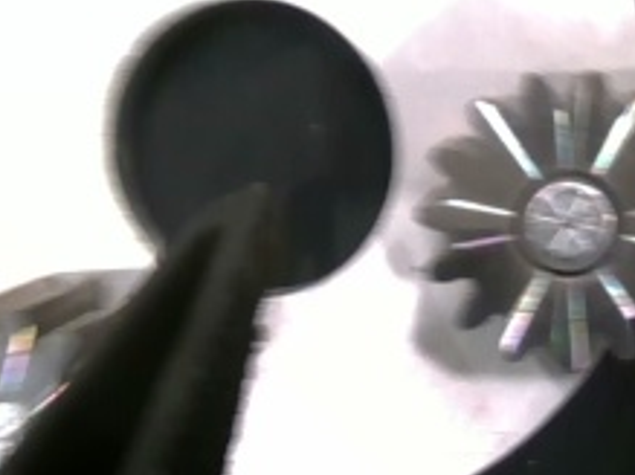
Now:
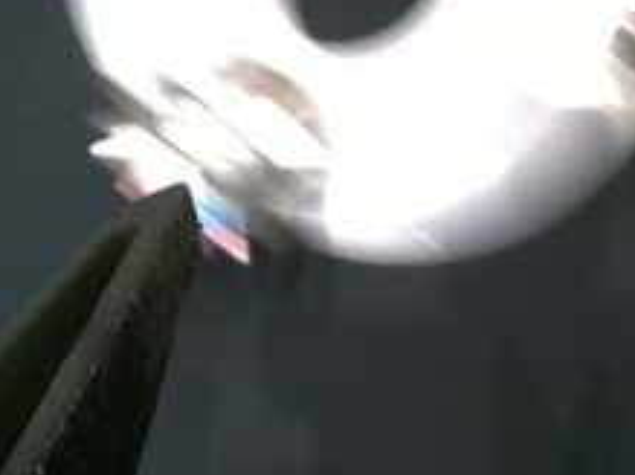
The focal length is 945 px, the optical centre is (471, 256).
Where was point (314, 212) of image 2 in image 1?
hidden
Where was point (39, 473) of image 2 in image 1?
on the gripper
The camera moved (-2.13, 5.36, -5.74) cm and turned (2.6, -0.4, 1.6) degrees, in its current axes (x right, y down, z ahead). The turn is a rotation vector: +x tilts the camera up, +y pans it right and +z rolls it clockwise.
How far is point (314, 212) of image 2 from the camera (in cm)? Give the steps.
In image 1: hidden, so can't triangulate
Depth by eye ≈ 23.1 cm
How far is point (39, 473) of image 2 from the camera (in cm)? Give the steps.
In image 1: it moves with the camera, so can't triangulate
Depth by eye ≈ 7.9 cm
